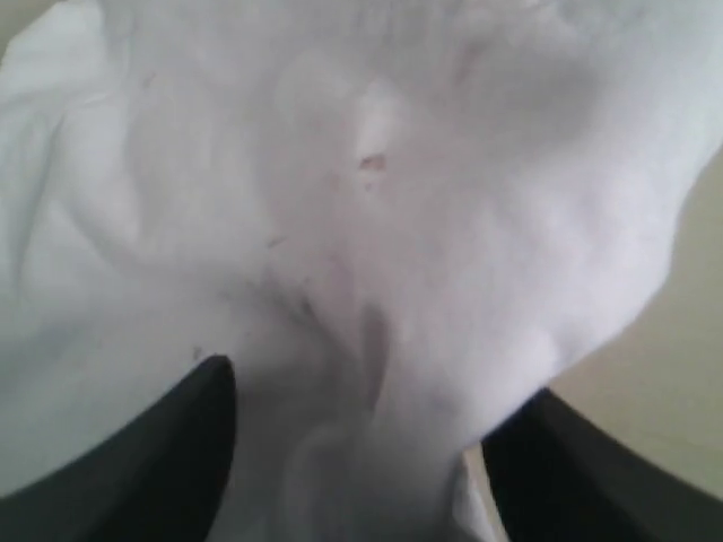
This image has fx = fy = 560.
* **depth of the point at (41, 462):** 15.0 cm.
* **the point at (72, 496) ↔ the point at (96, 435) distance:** 9.1 cm.
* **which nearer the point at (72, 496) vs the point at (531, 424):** The point at (72, 496).
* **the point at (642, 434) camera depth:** 12.3 cm.
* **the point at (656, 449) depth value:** 12.1 cm.
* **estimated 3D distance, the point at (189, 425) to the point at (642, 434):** 9.6 cm.
